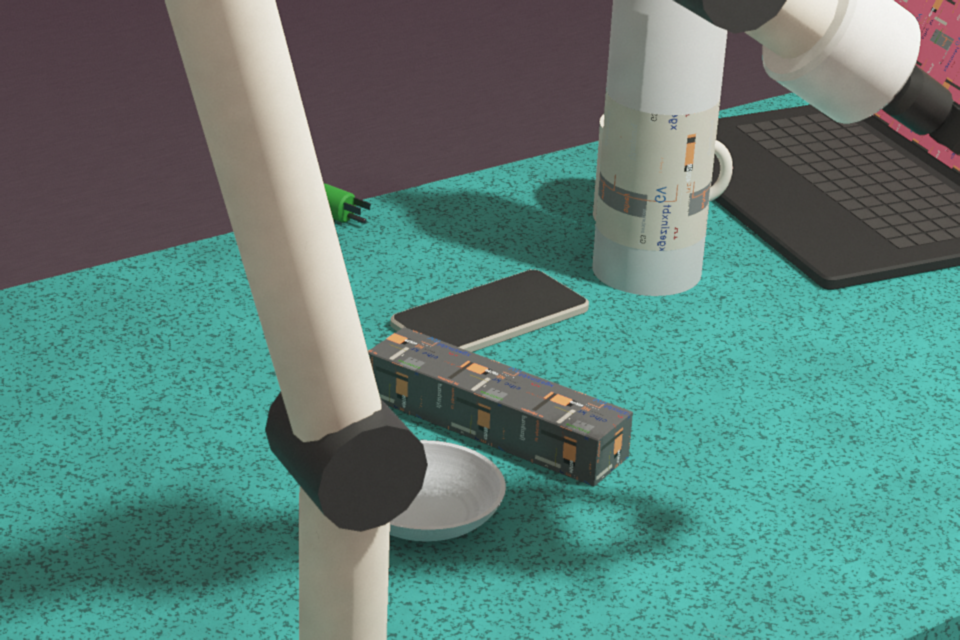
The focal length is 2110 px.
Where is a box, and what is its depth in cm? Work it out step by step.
Pixel: (502, 406)
Edge pixels: (483, 442), (511, 367)
Size in pixels = √((511 - 483)² + (442 - 367)²) = 80 px
Actual size ≈ 5.7 cm
Depth = focal length × actual size / size in pixels = 2110 × 5.7 / 80 = 150.3 cm
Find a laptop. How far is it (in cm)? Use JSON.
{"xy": [852, 178], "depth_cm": 184.8}
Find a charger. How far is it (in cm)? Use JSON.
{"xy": [345, 205], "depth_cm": 174.2}
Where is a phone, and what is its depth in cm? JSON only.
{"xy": [494, 311], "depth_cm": 161.5}
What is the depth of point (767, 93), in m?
3.94
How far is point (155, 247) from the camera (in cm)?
328.4
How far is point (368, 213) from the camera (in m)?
1.77
